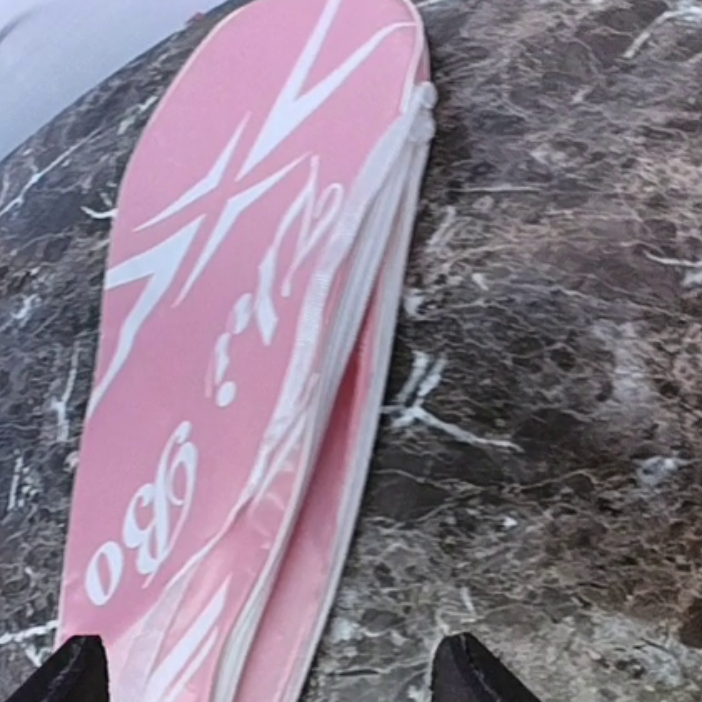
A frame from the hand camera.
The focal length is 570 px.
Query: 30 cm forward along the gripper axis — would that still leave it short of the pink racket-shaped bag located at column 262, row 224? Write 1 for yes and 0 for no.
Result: 0
